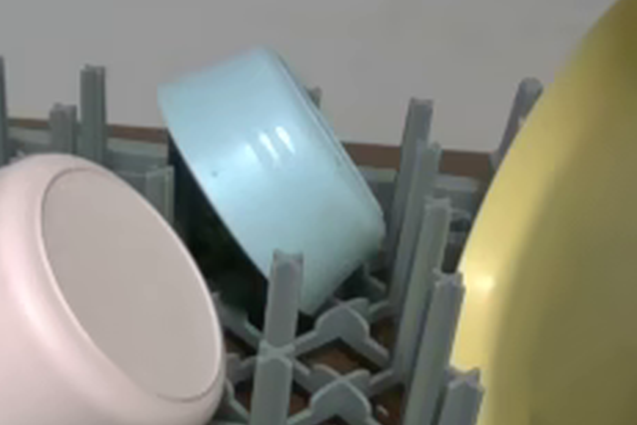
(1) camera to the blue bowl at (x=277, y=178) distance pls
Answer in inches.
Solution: 13.4 in
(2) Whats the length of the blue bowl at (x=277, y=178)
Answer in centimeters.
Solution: 10.2 cm
